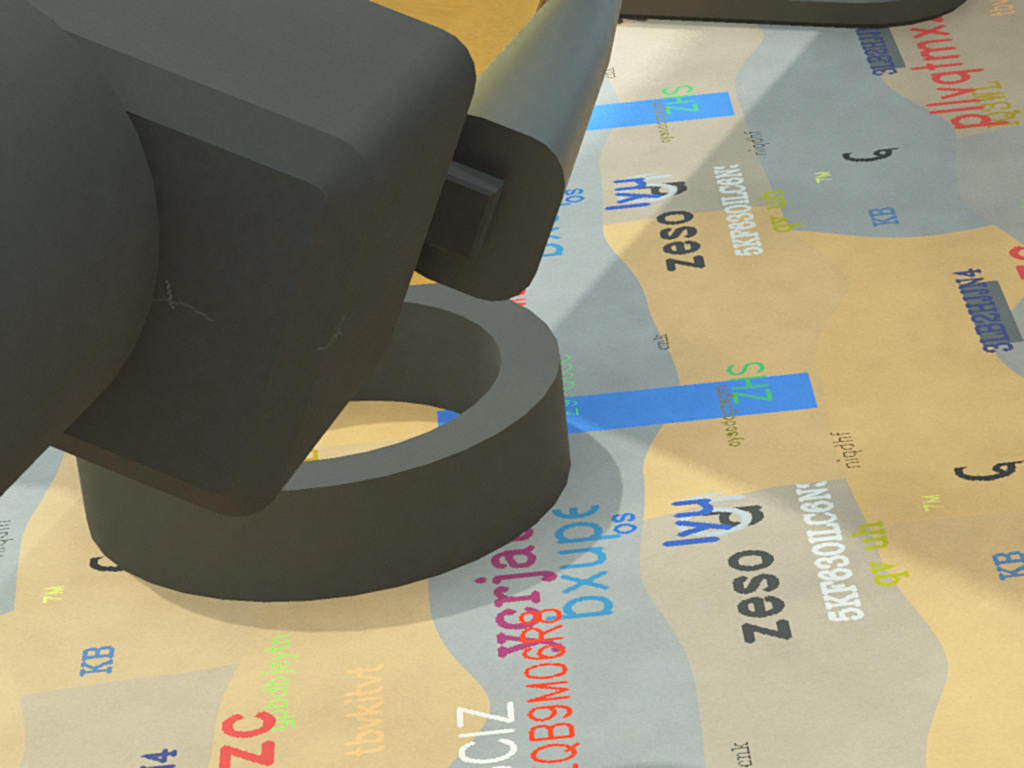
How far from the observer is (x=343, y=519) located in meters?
0.642

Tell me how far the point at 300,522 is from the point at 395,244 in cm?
26.1

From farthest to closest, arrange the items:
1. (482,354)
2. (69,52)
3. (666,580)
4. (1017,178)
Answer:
1. (1017,178)
2. (482,354)
3. (666,580)
4. (69,52)

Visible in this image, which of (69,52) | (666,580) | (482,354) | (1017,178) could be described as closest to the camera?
(69,52)

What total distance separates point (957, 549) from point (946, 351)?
88 mm

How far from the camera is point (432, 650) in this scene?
627mm

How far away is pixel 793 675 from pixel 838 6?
0.338 m

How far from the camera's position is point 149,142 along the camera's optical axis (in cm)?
35.7

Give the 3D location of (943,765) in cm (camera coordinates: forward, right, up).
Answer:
(57.5, 7.3, -6.5)

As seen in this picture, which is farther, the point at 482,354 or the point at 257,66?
the point at 482,354

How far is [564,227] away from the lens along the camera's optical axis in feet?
2.638

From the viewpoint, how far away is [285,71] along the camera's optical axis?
369 millimetres

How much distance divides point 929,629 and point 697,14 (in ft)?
1.116

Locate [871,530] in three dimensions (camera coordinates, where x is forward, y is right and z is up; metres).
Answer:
(0.653, 0.069, -0.028)

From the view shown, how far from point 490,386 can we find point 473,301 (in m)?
0.020

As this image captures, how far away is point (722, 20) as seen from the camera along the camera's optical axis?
0.922 m

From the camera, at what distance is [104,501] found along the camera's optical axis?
2.181 feet

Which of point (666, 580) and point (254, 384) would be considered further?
point (666, 580)

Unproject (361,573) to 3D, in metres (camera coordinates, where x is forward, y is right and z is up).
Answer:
(0.648, -0.029, -0.036)

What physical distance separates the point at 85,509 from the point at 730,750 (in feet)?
0.534

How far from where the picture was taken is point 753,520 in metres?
0.661

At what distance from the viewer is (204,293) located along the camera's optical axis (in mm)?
361
